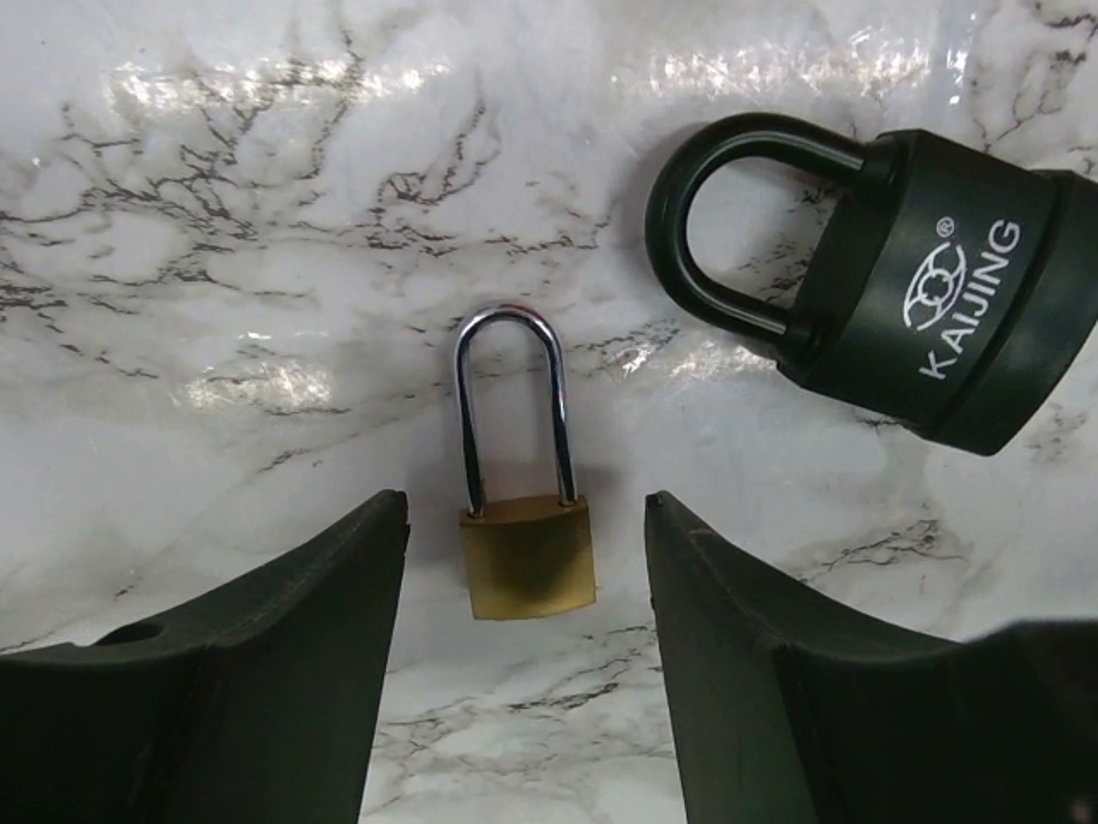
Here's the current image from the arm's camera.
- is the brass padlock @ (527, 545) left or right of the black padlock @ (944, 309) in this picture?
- left
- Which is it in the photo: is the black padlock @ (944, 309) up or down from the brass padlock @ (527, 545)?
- up
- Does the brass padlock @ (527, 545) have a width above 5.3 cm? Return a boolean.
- false
